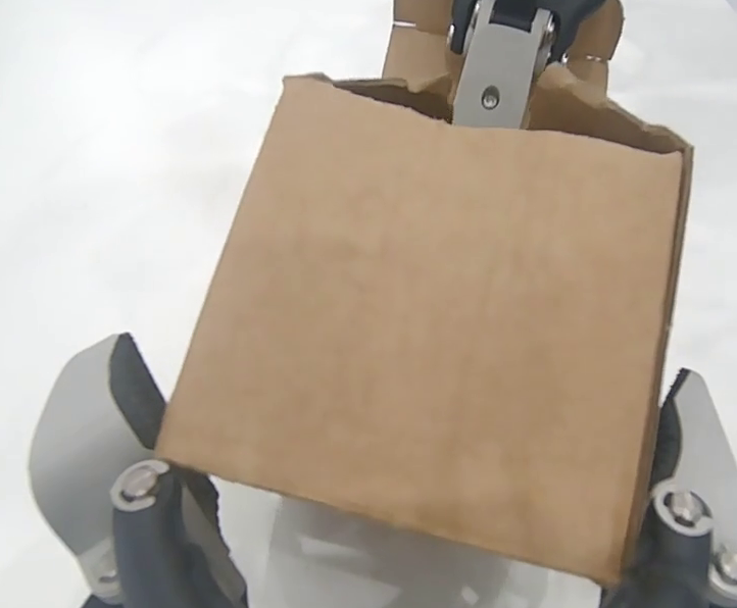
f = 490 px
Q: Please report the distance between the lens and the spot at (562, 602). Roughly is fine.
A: 5 in, roughly.
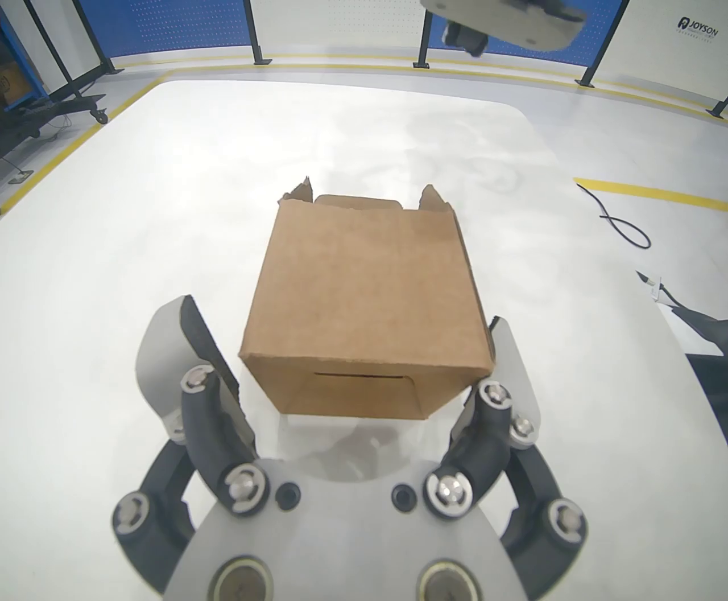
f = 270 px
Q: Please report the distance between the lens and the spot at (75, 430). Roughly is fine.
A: 5 in, roughly.
